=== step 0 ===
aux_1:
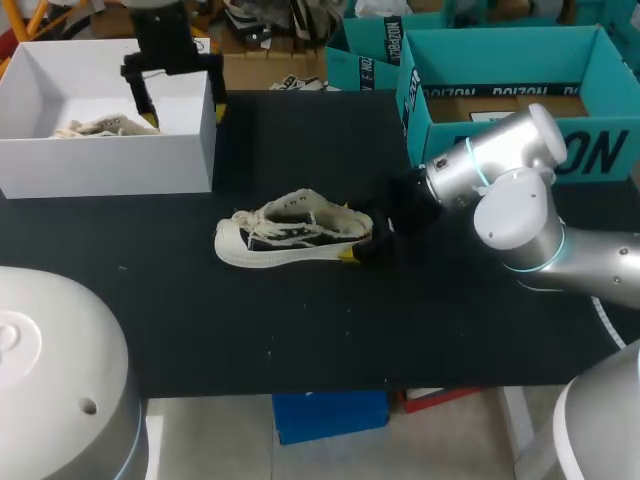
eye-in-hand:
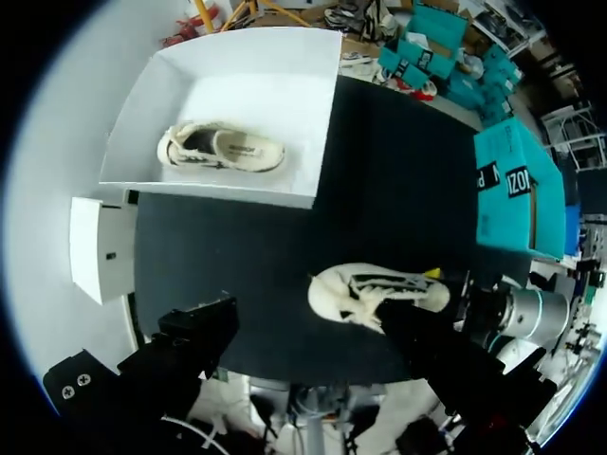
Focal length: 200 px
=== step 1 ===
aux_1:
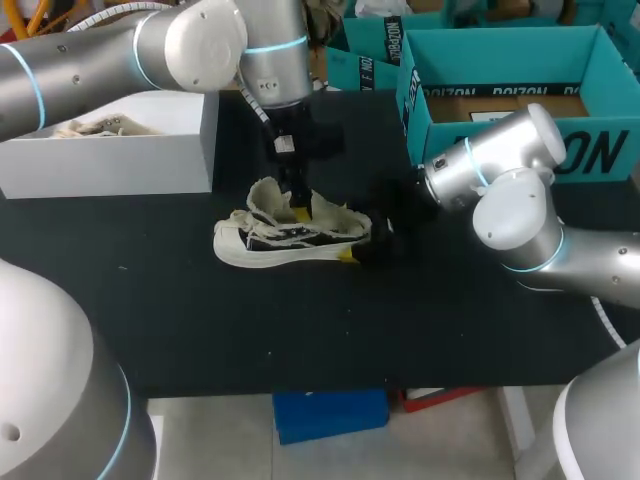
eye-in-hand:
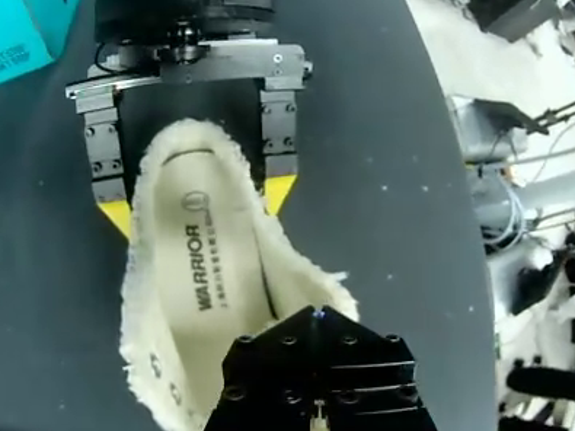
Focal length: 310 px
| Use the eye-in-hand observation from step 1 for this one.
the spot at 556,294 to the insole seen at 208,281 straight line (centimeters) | 202.6 |
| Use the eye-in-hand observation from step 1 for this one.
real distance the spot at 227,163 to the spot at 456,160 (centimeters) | 23.2 |
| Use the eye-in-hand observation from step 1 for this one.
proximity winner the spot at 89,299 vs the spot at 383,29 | spot at 89,299 |
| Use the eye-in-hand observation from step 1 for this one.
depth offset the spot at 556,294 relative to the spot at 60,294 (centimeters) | 110.5 |
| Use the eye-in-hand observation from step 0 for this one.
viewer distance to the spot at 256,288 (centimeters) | 34.1 |
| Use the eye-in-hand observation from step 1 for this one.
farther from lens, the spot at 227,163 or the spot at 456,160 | spot at 456,160 |
